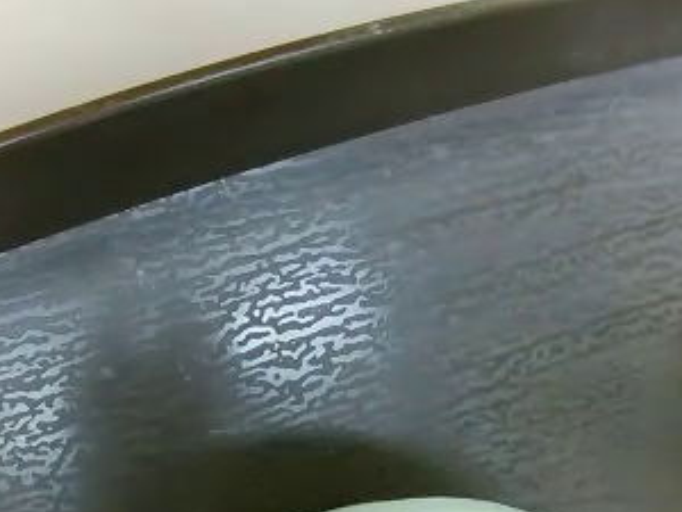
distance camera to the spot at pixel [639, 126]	8 inches
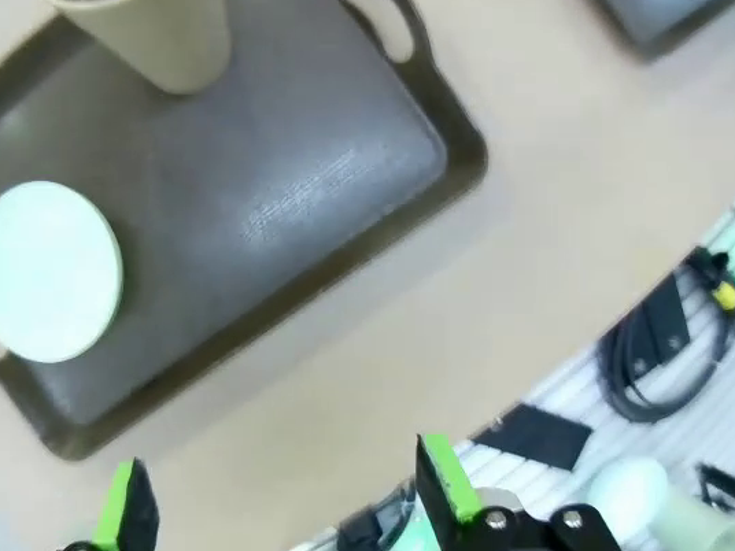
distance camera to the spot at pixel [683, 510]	19 inches
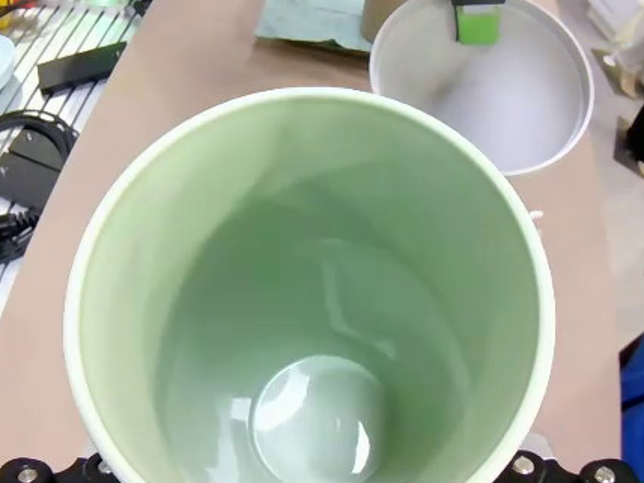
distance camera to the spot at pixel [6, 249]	23 inches
